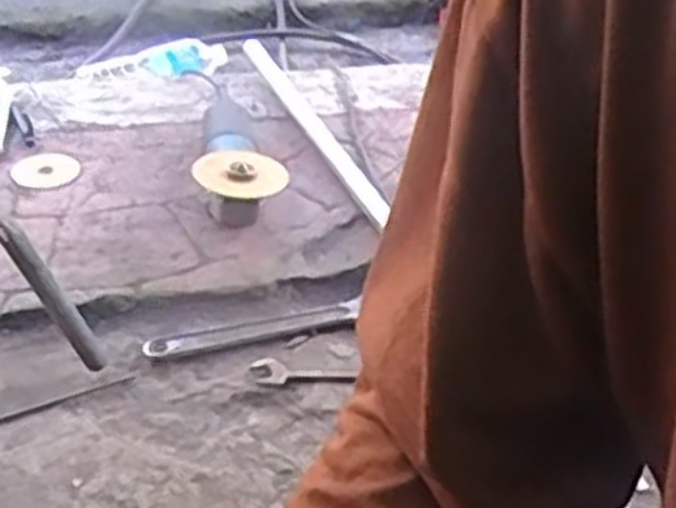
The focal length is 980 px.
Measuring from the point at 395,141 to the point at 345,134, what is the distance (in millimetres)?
70

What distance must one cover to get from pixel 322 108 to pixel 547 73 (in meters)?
1.09

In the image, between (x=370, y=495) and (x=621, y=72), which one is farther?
(x=370, y=495)

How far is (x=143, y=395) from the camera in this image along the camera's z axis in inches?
35.72

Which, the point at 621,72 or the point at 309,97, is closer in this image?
the point at 621,72

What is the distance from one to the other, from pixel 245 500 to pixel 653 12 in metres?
0.64

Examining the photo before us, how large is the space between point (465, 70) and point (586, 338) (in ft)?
0.30

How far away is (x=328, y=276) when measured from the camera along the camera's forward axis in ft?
3.40

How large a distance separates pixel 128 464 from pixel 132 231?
12.78 inches

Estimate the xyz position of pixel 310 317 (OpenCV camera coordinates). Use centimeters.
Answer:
(-2.8, 6.4, 99.2)

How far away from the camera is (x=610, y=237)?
27.3 centimetres

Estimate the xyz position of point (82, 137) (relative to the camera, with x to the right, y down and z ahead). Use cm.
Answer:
(-31.8, -14.5, 123.4)

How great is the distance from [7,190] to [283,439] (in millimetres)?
476

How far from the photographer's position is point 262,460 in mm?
839

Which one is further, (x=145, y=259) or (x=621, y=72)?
(x=145, y=259)

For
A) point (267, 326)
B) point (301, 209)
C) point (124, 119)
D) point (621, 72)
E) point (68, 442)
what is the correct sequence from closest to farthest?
1. point (621, 72)
2. point (68, 442)
3. point (267, 326)
4. point (301, 209)
5. point (124, 119)

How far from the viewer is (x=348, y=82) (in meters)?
1.41

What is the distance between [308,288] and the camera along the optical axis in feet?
3.35

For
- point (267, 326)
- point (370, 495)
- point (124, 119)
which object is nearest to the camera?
point (370, 495)

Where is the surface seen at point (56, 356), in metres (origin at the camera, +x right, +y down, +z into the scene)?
(-0.270, 0.099, 0.948)

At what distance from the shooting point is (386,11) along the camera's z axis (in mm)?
1963

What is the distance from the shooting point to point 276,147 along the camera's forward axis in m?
1.23

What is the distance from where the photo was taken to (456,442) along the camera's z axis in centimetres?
33.5
